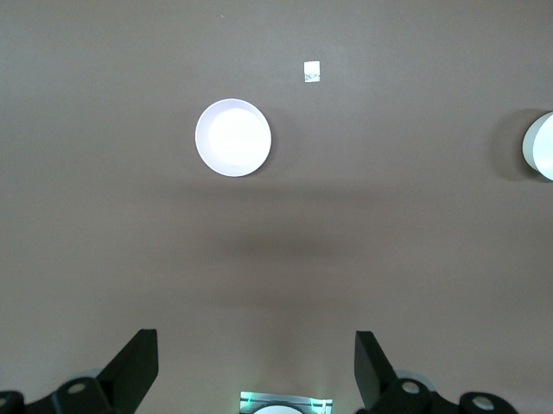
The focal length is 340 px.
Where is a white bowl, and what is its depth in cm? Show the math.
Location: (234, 139)
Opposite edges: (208, 107), (257, 168)
Apparent size = sqrt((257 - 208)^2 + (168 - 107)^2) = 78 px
True size ≈ 12.7 cm
Depth = focal length * true size / apparent size = 340 * 12.7 / 78 = 55.4 cm
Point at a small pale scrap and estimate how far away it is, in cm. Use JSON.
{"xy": [312, 71], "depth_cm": 53.2}
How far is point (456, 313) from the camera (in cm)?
63.2
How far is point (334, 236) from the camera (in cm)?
60.6
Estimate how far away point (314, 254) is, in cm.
61.8
